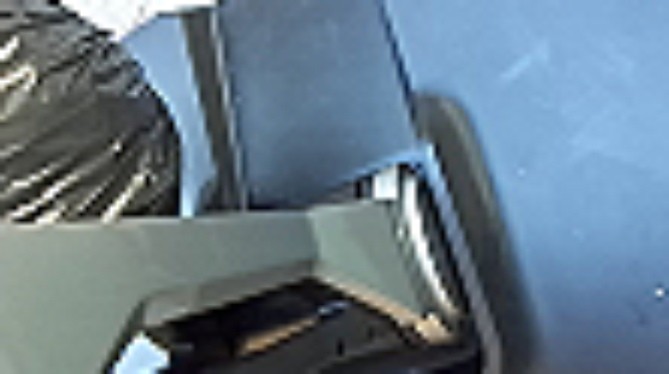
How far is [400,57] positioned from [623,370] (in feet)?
0.906

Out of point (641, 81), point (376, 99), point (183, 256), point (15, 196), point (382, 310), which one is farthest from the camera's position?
point (376, 99)

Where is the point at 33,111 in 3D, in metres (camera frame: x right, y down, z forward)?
(-0.132, -0.033, 0.249)

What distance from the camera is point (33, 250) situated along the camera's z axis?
0.435 ft

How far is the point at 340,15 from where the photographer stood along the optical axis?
0.484m

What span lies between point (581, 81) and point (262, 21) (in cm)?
30.0

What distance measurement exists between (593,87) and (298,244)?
0.244 meters

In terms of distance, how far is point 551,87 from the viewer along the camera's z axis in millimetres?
375

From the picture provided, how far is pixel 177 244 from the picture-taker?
175mm

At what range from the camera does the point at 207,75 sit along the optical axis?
0.534m

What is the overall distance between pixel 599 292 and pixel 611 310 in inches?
0.52

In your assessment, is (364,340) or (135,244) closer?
(135,244)

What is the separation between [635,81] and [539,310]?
0.164 metres

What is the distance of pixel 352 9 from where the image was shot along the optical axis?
0.477 m

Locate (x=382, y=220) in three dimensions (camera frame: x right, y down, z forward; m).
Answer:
(0.028, 0.019, 0.308)

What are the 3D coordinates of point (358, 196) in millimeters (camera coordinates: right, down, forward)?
(16, 6, 352)

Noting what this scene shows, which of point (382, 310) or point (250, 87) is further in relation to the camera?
point (250, 87)

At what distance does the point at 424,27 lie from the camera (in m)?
0.429

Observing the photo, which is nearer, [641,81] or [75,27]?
[75,27]

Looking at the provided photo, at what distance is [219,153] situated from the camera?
1.671 ft

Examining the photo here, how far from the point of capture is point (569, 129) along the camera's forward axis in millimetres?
365

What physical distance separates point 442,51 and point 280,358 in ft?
0.918

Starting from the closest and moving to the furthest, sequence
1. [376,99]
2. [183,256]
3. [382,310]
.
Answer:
[183,256], [382,310], [376,99]
